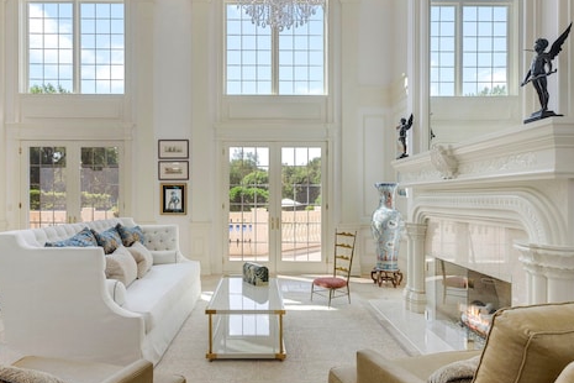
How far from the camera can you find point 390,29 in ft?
22.0

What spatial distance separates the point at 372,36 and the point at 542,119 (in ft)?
15.7

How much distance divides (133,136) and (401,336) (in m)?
5.01

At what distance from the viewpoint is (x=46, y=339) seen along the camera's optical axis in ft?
9.22

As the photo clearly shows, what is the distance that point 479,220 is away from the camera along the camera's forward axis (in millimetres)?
3312

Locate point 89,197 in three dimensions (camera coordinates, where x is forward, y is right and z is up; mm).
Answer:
(6434, -3272, -93)

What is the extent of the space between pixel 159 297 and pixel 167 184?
336 cm

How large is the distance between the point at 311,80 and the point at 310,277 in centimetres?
323

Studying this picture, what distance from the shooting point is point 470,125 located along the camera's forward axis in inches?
137

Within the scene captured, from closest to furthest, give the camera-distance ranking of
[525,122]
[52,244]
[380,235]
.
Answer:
[525,122] → [52,244] → [380,235]

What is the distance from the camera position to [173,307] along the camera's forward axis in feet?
11.8

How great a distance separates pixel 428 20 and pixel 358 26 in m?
2.53

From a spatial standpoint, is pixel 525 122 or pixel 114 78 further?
pixel 114 78

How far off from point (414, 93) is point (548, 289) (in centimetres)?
274

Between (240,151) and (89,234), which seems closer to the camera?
(89,234)

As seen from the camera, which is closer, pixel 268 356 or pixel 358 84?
pixel 268 356

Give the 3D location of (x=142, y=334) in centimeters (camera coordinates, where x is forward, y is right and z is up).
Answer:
(282, -105, -103)

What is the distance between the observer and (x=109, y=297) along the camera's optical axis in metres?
2.83

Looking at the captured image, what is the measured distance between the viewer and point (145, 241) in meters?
5.03

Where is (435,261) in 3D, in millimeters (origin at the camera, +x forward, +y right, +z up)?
(4220, 1513, -720)

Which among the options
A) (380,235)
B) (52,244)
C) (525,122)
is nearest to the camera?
(525,122)

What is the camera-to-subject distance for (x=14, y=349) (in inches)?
114

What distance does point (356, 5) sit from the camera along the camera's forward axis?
6.64 metres
